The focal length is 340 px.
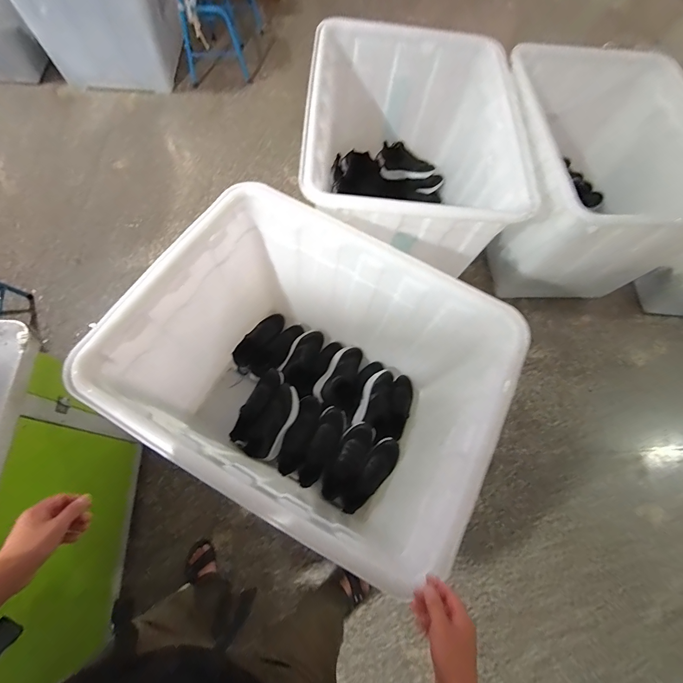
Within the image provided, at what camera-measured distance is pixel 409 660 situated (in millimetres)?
1213

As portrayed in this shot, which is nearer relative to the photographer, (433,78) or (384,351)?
(384,351)

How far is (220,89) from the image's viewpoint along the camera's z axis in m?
2.214

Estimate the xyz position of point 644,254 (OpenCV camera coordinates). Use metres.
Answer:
(1.186, -0.339, 1.342)

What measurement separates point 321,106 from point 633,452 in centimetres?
183.7

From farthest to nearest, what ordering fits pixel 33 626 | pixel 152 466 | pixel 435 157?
pixel 435 157 > pixel 152 466 > pixel 33 626

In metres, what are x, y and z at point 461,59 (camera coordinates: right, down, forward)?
(0.520, -1.220, 1.483)

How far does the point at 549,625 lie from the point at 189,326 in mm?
1678

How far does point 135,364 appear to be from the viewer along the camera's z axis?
3.119 ft

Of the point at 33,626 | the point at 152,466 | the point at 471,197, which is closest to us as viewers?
the point at 33,626

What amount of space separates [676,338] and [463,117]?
142.8 centimetres

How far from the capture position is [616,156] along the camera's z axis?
1726mm

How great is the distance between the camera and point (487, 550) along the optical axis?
4.304 ft

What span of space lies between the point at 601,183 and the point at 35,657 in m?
2.812

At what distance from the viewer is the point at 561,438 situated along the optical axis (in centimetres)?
147.6

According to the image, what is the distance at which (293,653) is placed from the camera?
2.184ft

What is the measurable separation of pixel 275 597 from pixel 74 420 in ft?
2.973

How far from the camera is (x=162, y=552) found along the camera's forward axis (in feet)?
4.035

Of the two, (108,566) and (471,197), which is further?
(471,197)

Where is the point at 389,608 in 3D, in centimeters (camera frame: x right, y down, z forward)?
(17.6, 98.0, 125.9)

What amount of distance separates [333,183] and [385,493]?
1.513 m

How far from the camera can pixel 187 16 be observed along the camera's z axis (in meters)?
1.922

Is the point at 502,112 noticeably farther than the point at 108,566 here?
Yes
